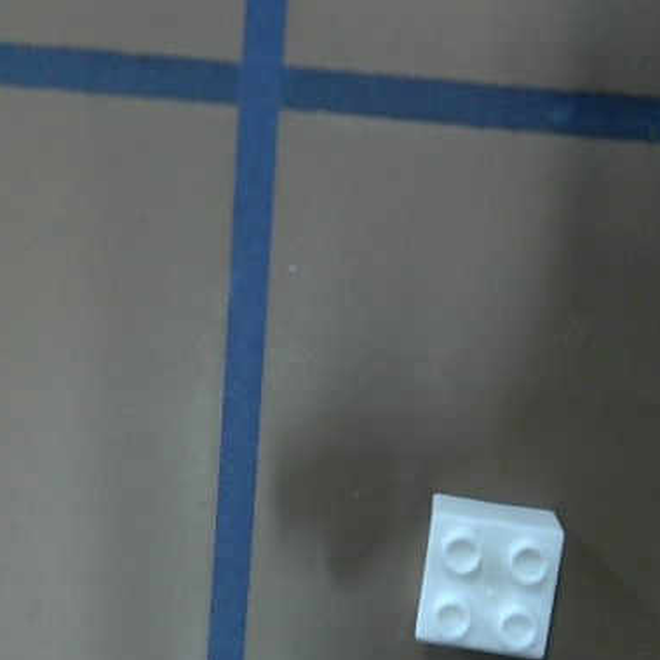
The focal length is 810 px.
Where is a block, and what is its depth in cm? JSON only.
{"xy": [491, 566], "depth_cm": 19.2}
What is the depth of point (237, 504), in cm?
21.0
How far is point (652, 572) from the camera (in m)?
0.208
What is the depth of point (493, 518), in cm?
19.5
